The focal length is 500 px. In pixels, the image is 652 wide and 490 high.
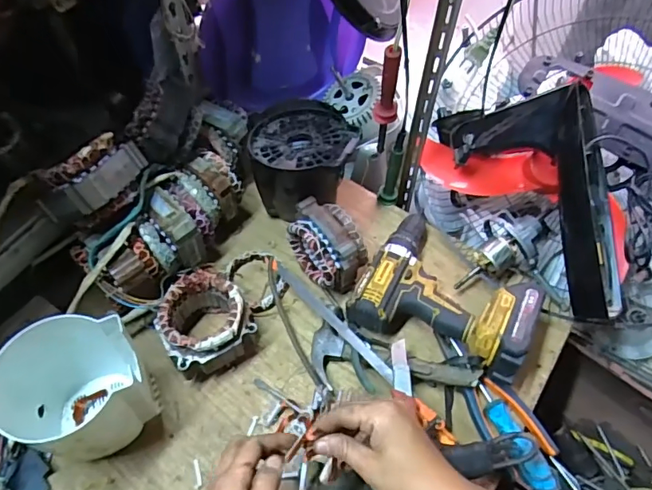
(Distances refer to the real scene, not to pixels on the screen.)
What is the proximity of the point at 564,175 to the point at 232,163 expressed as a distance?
1.414 ft

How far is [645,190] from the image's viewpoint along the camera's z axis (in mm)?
650

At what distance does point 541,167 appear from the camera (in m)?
0.679

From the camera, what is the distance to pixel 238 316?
1.906 ft

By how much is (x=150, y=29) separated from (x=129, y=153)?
181 millimetres

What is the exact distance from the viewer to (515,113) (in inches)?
25.89

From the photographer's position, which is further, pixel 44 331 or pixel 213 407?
pixel 213 407

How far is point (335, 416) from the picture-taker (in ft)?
1.354

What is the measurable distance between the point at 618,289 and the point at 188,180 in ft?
1.894

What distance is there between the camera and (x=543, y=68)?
710 millimetres

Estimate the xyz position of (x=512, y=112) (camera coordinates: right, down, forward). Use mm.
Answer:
(247, -175, 662)

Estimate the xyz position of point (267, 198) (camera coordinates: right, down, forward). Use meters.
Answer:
(-0.083, -0.066, 0.711)

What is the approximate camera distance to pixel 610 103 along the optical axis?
2.244ft

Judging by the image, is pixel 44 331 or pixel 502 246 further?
pixel 502 246

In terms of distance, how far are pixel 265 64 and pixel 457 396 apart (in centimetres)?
56.8

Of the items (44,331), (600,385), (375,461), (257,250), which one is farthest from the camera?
(600,385)

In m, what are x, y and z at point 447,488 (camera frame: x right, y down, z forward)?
(0.088, 0.177, 0.363)

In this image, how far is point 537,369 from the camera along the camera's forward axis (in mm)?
631

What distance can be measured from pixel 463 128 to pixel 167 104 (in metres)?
0.402

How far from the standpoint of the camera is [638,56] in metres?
0.709

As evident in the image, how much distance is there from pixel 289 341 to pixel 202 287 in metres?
0.129

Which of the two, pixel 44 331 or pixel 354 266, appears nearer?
pixel 44 331

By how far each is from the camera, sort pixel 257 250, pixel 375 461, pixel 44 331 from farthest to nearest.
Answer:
pixel 257 250 > pixel 44 331 > pixel 375 461
